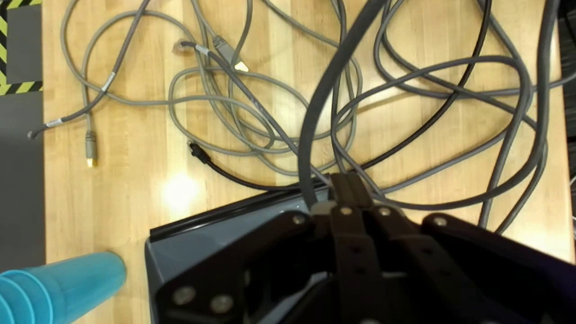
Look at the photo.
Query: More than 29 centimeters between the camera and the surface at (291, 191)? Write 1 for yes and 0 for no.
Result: 1
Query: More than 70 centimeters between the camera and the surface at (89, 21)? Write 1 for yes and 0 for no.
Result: 0
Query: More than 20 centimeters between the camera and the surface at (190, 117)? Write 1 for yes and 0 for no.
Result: 1
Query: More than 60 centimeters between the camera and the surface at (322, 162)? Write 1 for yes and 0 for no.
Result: 0
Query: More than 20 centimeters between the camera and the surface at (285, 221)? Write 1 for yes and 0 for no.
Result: 0
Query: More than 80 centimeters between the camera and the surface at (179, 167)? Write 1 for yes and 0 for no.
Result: 0
